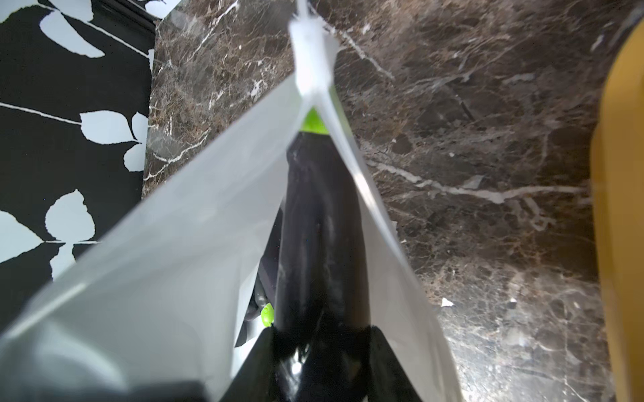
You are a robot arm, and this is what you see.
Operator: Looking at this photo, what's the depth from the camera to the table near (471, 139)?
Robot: 16.2 centimeters
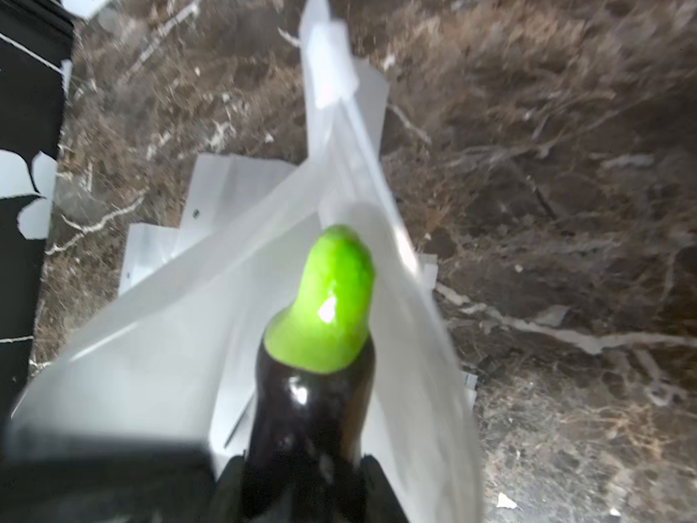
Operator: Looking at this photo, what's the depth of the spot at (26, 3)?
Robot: 46.9 centimeters
